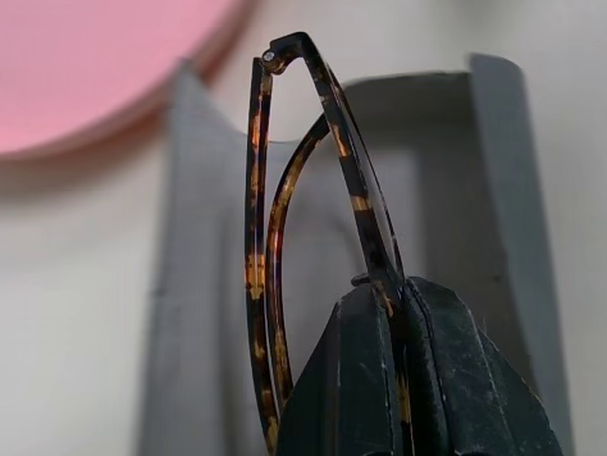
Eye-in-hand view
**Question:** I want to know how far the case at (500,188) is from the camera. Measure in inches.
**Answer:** 5.6 inches.

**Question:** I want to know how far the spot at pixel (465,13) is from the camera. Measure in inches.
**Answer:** 7.0 inches.

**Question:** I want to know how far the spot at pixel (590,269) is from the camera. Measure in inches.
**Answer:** 5.2 inches.

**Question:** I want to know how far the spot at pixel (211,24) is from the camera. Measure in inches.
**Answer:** 7.5 inches.

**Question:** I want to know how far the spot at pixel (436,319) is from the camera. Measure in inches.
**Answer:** 2.9 inches.

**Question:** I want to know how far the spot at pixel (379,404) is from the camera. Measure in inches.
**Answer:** 2.4 inches.

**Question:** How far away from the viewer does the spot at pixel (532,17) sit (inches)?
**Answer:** 6.7 inches.

